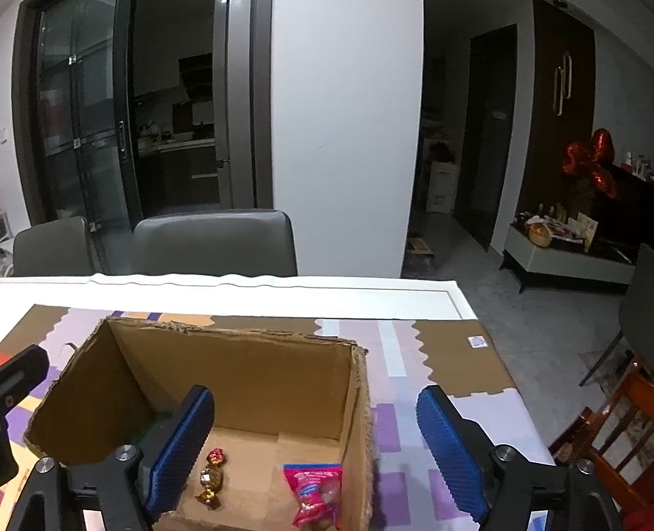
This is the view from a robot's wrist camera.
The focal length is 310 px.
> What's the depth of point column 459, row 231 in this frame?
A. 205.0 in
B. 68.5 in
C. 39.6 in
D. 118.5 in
D. 118.5 in
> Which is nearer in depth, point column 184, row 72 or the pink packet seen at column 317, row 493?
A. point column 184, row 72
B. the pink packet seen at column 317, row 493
B. the pink packet seen at column 317, row 493
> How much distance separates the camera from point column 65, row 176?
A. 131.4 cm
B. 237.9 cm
A. 131.4 cm
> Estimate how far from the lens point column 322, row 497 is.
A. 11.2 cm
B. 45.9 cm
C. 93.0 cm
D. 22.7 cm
D. 22.7 cm
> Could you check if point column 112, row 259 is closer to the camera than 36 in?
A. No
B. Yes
A. No
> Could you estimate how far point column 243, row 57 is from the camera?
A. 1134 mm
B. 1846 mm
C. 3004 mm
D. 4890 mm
A. 1134 mm
